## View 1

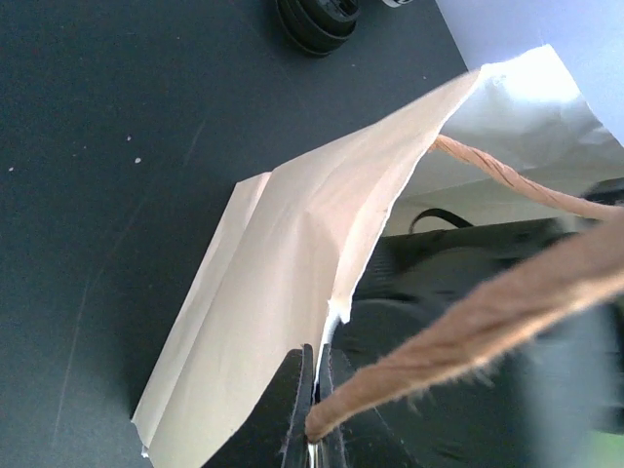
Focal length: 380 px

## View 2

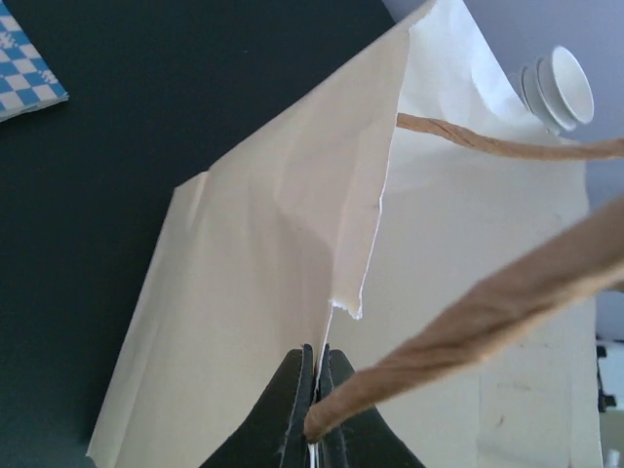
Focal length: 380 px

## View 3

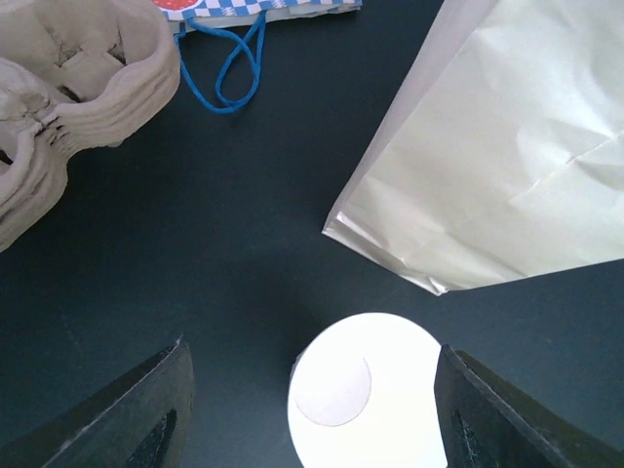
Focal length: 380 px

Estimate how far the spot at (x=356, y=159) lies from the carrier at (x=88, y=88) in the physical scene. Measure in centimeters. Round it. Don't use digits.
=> Twenty-one centimetres.
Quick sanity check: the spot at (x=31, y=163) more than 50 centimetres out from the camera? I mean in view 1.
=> No.
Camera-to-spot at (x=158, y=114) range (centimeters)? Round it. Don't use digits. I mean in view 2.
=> Thirty-five centimetres.
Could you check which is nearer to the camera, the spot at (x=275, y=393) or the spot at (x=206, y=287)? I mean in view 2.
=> The spot at (x=275, y=393).
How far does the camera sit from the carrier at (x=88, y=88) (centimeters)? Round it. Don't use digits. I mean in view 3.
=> Twenty-seven centimetres.
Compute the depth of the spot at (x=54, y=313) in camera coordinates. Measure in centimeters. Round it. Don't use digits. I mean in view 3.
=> Twenty-seven centimetres.
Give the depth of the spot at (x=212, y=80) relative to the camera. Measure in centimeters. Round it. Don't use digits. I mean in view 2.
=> Thirty-nine centimetres.
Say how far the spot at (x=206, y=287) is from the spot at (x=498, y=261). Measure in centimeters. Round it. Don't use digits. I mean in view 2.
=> Fifteen centimetres.
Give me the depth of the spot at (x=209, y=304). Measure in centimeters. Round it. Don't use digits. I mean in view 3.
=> Twenty-nine centimetres.
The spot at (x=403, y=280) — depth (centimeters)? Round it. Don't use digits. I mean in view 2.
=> Twenty-four centimetres.
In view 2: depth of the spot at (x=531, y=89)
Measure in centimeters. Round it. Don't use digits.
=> Forty-one centimetres.
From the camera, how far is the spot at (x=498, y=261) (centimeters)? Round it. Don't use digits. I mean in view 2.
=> Twenty centimetres.
